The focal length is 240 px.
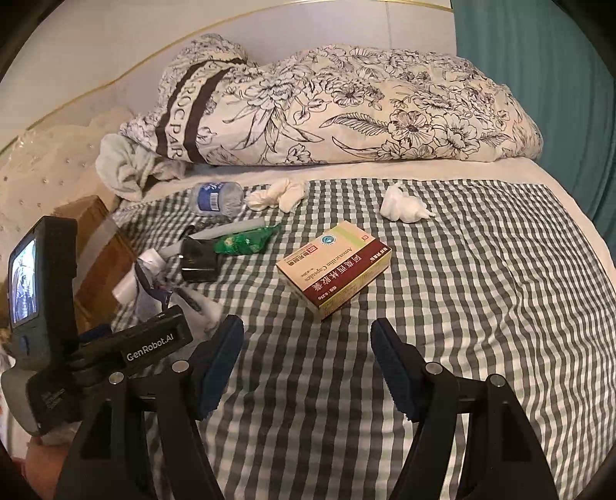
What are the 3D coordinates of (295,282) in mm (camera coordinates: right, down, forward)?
(-12, 23, 231)

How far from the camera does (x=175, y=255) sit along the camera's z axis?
0.341m

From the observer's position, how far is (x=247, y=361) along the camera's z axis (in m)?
0.206

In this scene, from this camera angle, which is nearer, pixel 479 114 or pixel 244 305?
pixel 244 305

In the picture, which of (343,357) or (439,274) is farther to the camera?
(439,274)

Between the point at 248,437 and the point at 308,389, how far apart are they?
7.1 cm

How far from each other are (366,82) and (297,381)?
0.568m

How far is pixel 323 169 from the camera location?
0.461 meters

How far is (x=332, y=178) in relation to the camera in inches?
16.94

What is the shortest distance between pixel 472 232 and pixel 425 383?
29.5 cm

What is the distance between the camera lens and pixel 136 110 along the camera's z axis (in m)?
1.065

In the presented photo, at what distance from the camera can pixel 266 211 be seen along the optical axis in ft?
1.243

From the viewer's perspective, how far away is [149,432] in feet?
0.483

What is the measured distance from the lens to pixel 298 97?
40.4 cm

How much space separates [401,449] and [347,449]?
4.4 centimetres

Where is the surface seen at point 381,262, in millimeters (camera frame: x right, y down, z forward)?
(78, 5, 244)

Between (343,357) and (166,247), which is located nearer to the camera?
(343,357)

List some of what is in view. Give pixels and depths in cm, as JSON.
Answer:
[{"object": "cream-and-maroon cardboard medicine box", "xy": [334, 264], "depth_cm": 24.0}, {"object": "green-and-white checked cloth", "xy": [481, 292], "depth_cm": 21.4}]
